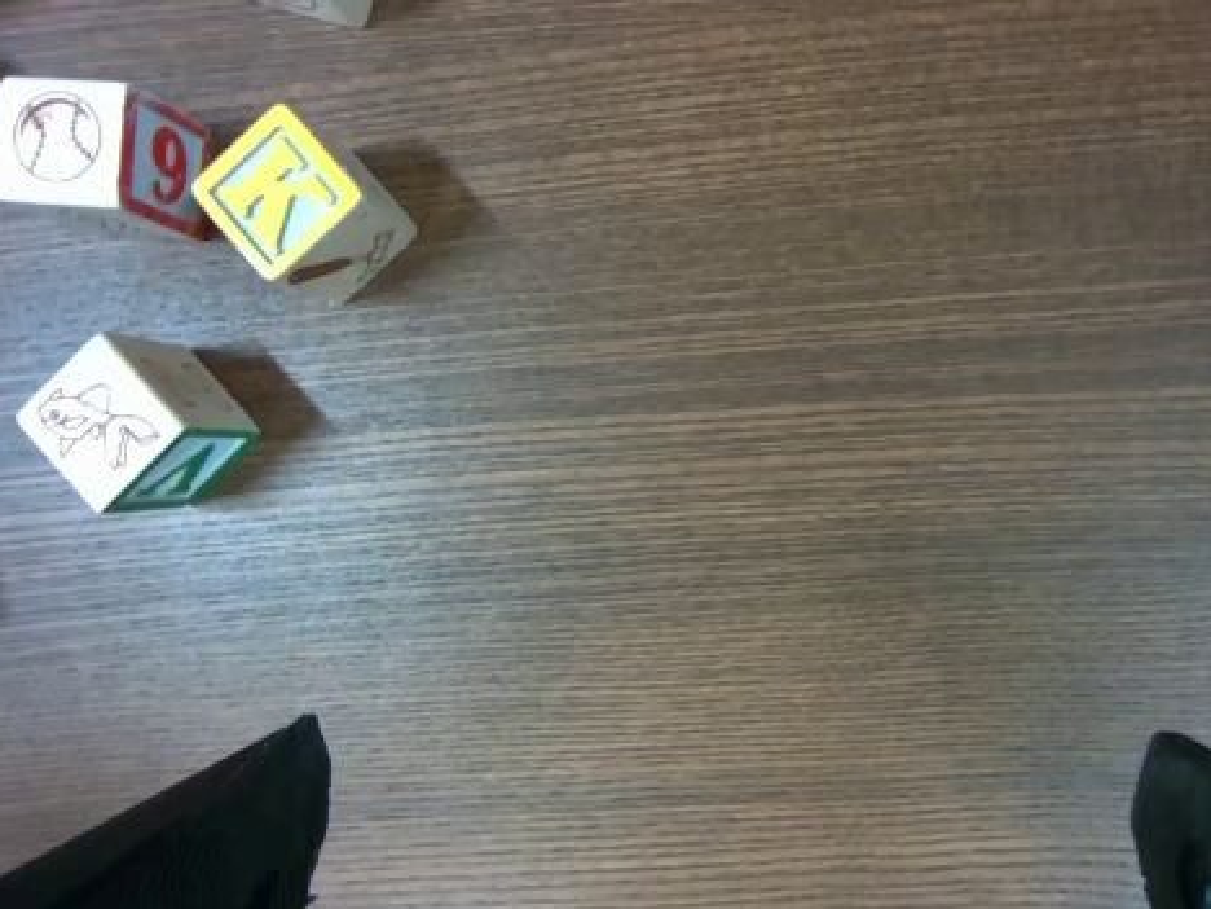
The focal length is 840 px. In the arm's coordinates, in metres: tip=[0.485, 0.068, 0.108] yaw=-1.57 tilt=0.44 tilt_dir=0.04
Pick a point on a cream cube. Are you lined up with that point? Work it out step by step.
Cream cube: pixel (99, 151)
Where the gripper would land: (743, 608)
Gap right in the picture ≈ -0.147 m
Gap up in the picture ≈ 0.107 m
Picture right, in the arm's axes = (cos(yaw), sin(yaw)) = (cos(-1.57), sin(-1.57)) = (0.001, -1.000)
Picture up, in the arm's axes = (-sin(yaw), cos(yaw)) = (1.000, 0.001)
Move = gap right * picture right + gap up * picture up = -0.147 * (0.001, -1.000) + 0.107 * (1.000, 0.001) = (0.107, 0.147) m
New position = tip + move = (0.485, 0.068) + (0.107, 0.147) = (0.592, 0.215) m
Length of the move = sqrt(0.107^2 + 0.147^2) = 0.182 m
Lined up (within 0.02 m)? 0.182 >= 0.02, so no
